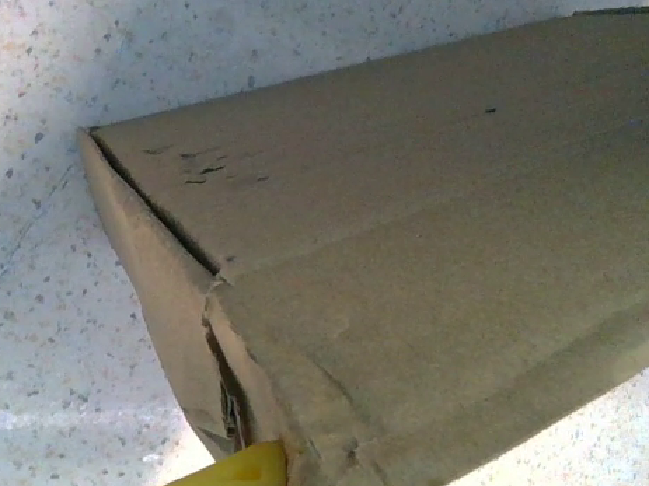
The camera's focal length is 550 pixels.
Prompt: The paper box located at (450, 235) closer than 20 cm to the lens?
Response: yes

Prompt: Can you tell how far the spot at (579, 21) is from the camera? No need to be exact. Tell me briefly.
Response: The depth of the spot at (579, 21) is 30 cm.

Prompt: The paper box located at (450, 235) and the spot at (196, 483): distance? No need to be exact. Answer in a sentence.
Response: The estimated distance from the spot at (196, 483) to the paper box located at (450, 235) is 7 cm.

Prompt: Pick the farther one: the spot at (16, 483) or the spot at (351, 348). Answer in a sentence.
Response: Of the spot at (16, 483) and the spot at (351, 348), the more distant from the viewpoint is the spot at (16, 483).

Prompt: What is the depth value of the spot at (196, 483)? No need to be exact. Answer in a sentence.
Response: The spot at (196, 483) has a depth from the camera of 7 cm.

